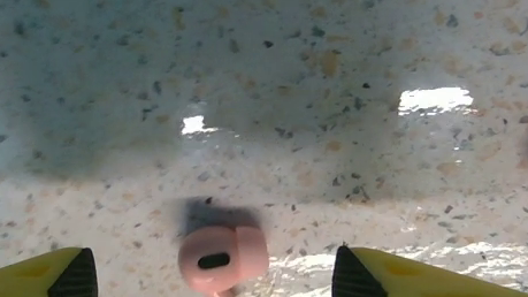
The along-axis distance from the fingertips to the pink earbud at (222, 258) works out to 0.3 inches.
